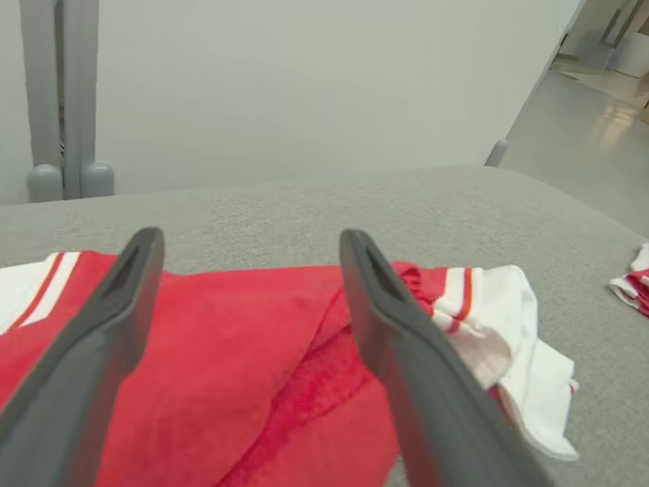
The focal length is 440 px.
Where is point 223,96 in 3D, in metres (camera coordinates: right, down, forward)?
(-0.136, -0.202, 0.585)

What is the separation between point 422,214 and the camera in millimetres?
410

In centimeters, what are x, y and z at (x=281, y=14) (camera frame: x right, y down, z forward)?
(-5.5, -30.2, 56.7)

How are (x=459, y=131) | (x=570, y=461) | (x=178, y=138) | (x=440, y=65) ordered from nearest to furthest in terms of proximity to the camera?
(x=570, y=461) → (x=178, y=138) → (x=440, y=65) → (x=459, y=131)

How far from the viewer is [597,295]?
1.275ft

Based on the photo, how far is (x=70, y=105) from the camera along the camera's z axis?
18.43 inches

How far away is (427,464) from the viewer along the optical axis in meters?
0.069

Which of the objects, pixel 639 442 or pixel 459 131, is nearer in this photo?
pixel 639 442

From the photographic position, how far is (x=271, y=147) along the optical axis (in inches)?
27.30

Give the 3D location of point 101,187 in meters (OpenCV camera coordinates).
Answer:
(-0.292, -0.074, 0.537)

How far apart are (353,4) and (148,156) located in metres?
0.363

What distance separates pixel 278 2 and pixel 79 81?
271 mm

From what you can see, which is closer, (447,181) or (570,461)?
(570,461)

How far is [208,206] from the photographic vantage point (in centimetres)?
31.8

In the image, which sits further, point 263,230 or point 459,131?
point 459,131

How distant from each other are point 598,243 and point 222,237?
0.388 meters

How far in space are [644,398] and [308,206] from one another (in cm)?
24.2

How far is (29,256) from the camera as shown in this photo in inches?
8.47

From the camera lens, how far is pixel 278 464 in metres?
0.141

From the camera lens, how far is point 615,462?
9.63 inches

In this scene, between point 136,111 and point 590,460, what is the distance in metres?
0.534

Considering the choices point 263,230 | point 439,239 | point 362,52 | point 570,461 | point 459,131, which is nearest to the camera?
point 570,461

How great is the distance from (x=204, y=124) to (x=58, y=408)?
1.909ft
